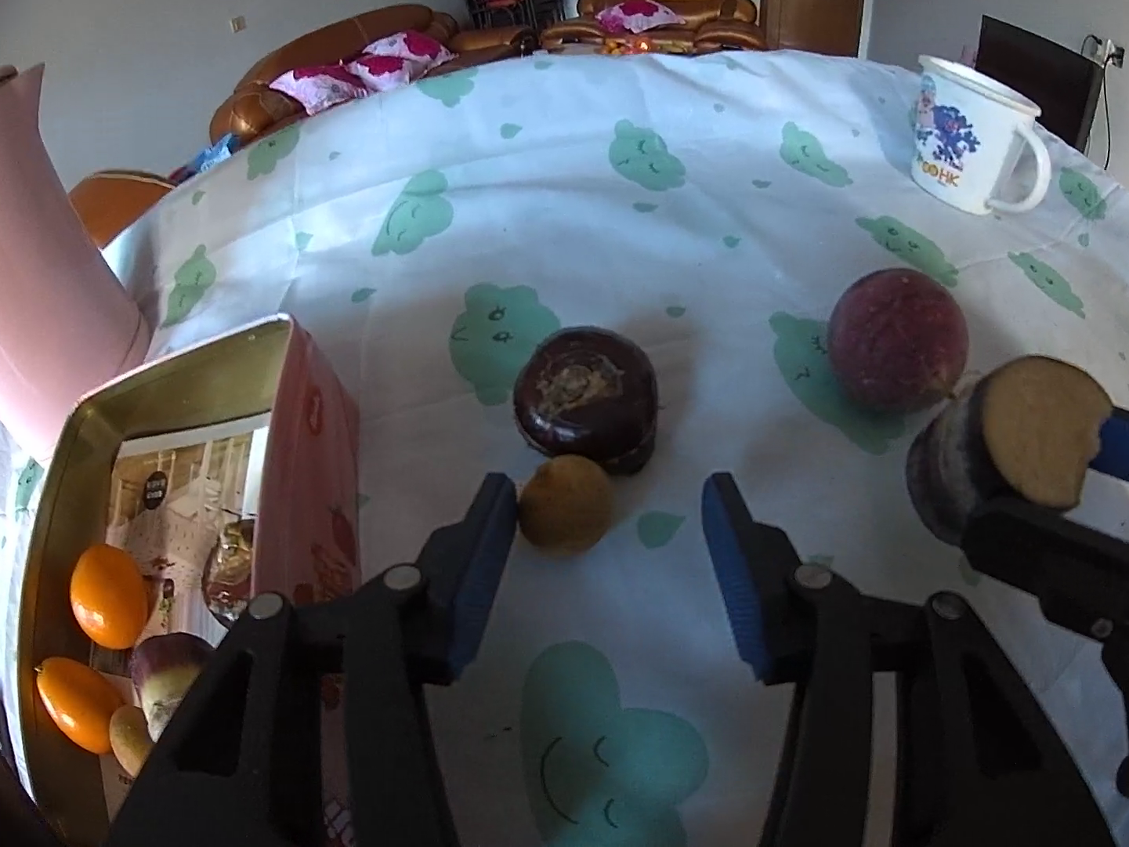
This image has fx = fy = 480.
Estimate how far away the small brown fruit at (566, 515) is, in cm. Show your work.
Actual size ≈ 2.6 cm
Opposite edges: (566, 455), (566, 554)
Size in the image = 554 - 455 = 99 px
Depth = focal length * actual size / size in the image = 480 * 2.6 / 99 = 12.6 cm
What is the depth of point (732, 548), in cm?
8.8
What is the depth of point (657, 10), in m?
2.601
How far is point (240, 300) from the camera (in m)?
0.217
